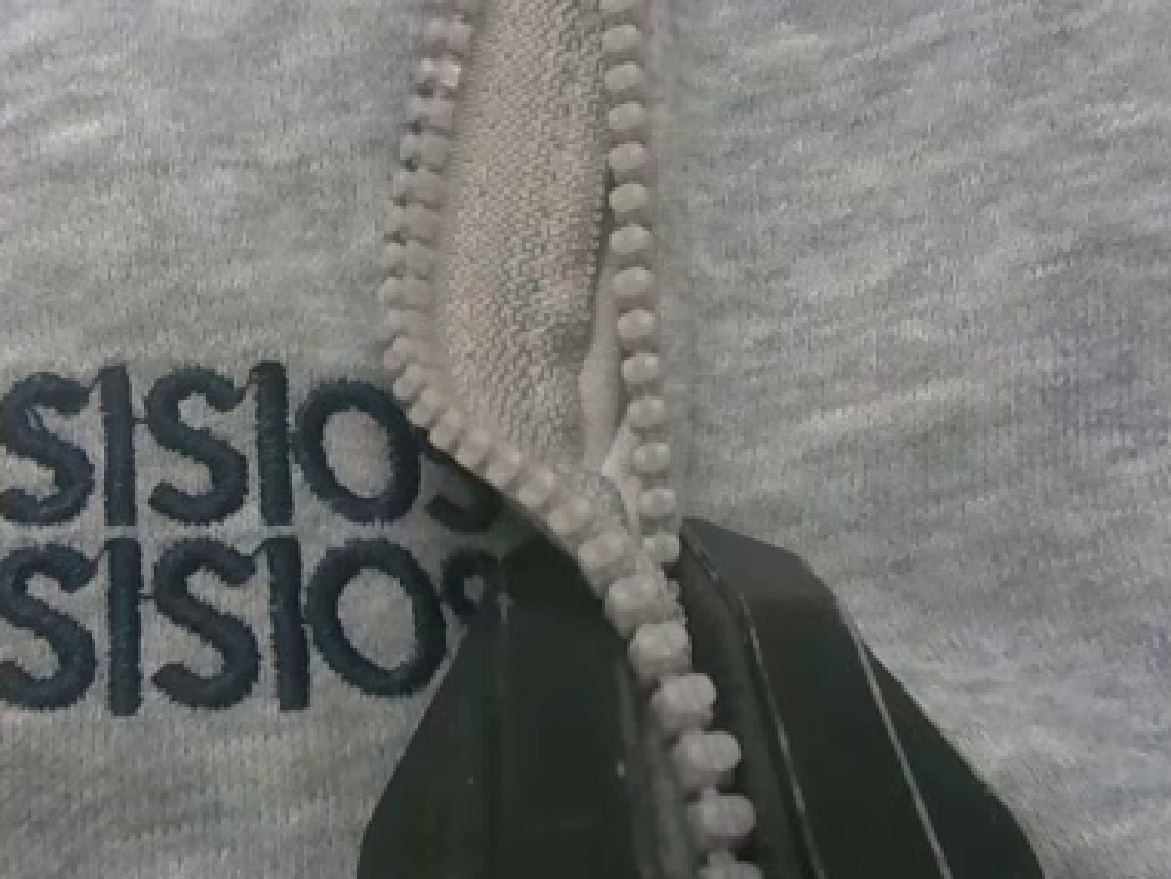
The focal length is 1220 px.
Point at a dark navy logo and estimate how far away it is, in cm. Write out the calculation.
Location: (106, 607)
Edges: (238, 383), (245, 699)
Size in pixels = √((245 − 238)² + (699 − 383)²) = 316 px
Actual size ≈ 2.7 cm
Depth = focal length × actual size ÷ size in pixels = 1220 × 2.7 ÷ 316 = 10.4 cm
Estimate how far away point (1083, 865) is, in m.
0.082
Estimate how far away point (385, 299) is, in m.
0.104
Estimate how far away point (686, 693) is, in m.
0.073
